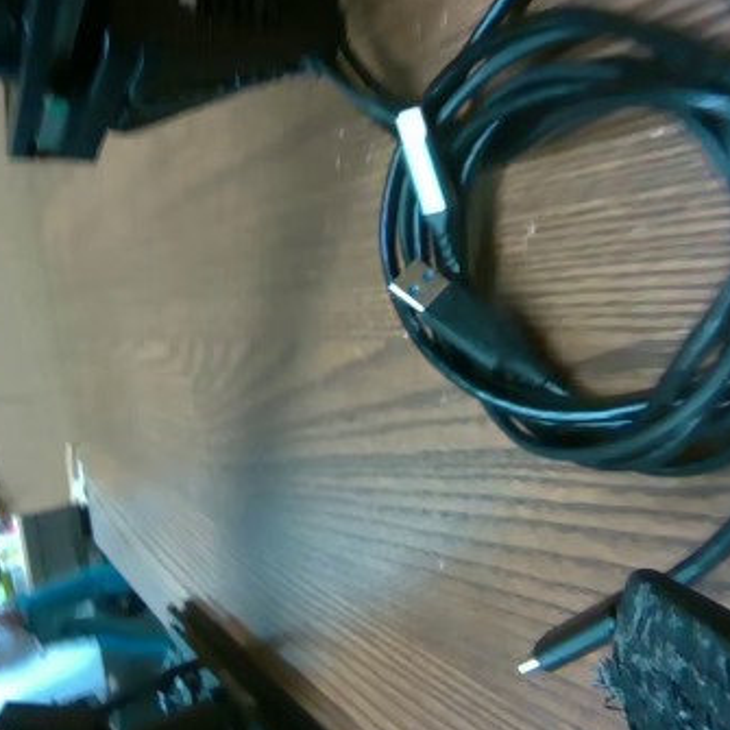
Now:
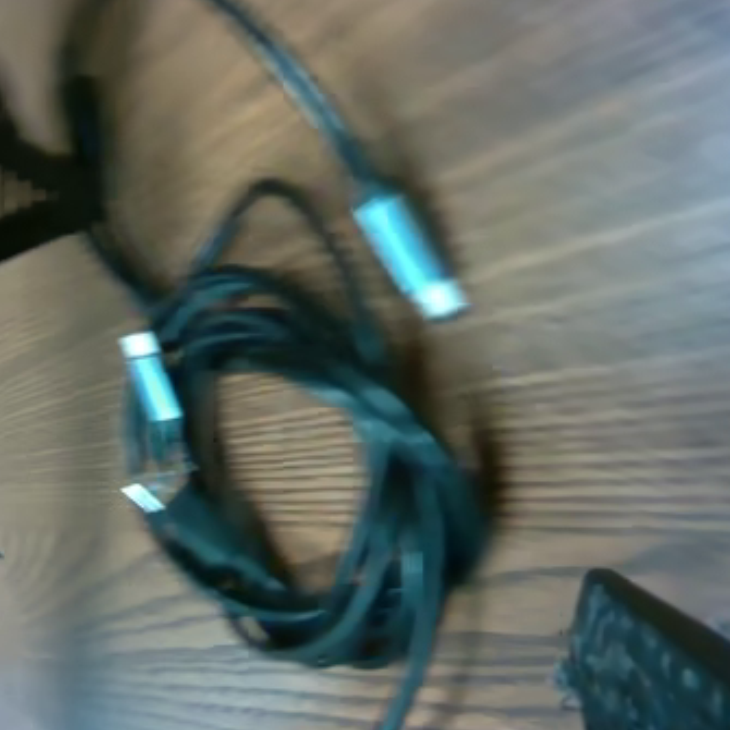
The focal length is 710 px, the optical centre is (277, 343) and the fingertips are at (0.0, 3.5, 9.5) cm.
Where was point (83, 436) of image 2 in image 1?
[290, 247]
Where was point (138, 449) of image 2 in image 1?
[391, 251]
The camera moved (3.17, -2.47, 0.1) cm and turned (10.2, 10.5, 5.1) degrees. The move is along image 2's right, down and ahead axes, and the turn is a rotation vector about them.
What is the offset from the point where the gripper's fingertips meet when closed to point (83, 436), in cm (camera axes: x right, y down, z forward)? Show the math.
Same point in image 1: (290, 247)
Lens distortion: small
Without the rotation = (290, 247) rotated by (-10.2, -10.5, -5.1) degrees = (156, 379)
Disparity in x = 156 - 83 = 73 px
Pixels from centre = 156 - 277 = -121 px
Depth = (focal length * move right - pixels from centre * move ahead) / disparity = (710 * 3.17 - (-121) * 0.1) / 73 = (2250.7 - (-12.1)) / 73 = 2262.8 / 73 = 31.0 cm
Right of the camera = (x - centre x) * depth / focal length = (83 - 277) * 31.0 / 710 = -8.5 cm
Down from the camera = (y - centre y) * depth / focal length = (436 - 343) * 31.0 / 710 = 4.1 cm
From the fingertips = (right, down, depth) - fingertips = (-8.5, 4.1, 31.0) - (0.0, 3.5, 9.5) = (-8.5, 0.6, 21.5) cm
Is that point where the fingertips would close? no
